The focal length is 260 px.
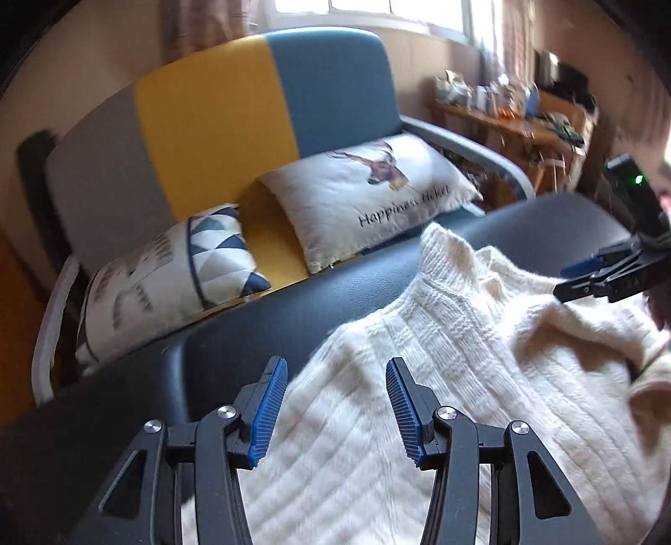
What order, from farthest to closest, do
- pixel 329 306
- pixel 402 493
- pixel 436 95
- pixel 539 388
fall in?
pixel 436 95, pixel 329 306, pixel 539 388, pixel 402 493

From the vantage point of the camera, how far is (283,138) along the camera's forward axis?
0.609m

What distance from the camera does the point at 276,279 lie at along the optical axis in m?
0.543

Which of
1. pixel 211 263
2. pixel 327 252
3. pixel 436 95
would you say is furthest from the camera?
pixel 436 95

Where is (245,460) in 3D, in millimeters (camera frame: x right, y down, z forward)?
(-27, 51, 63)

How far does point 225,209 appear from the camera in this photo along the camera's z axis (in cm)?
60.1

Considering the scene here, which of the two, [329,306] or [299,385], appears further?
[329,306]

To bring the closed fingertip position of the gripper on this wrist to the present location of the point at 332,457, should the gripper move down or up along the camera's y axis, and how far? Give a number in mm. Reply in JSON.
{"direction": "down", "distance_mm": 83}

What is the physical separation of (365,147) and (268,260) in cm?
41.3

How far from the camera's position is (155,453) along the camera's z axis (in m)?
0.052

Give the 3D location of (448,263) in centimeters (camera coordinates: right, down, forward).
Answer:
(10.6, -2.8, 22.6)

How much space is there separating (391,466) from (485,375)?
9.7 centimetres

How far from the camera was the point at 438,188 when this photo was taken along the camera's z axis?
2.009 ft

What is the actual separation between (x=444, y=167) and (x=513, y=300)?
56.2 centimetres

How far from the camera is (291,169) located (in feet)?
1.996

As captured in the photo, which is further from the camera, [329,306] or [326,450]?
[329,306]

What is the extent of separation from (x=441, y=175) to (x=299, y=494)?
2.427 feet

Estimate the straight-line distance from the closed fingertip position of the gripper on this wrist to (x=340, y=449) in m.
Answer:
0.083

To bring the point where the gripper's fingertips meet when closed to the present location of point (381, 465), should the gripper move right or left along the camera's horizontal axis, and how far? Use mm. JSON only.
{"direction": "right", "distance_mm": 33}

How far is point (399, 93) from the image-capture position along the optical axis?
0.898 meters

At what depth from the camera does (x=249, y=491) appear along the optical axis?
0.147 metres

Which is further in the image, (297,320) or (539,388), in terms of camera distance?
(297,320)

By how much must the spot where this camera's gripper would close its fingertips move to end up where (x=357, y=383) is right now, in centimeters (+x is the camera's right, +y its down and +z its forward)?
(1.7, 3.4, 6.0)

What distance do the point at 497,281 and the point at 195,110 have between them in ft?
2.394

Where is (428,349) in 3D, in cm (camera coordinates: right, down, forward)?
(7.6, 4.5, 19.9)

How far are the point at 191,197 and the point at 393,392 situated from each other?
0.699 m

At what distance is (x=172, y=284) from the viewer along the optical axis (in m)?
0.437
